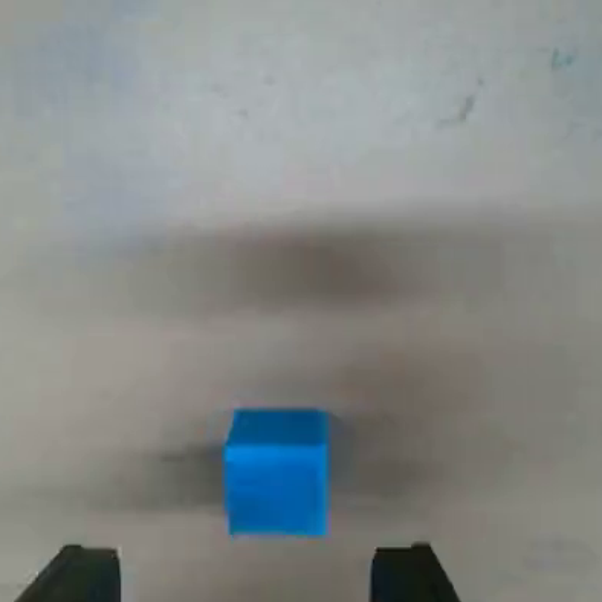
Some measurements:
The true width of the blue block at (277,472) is 3.6 cm.
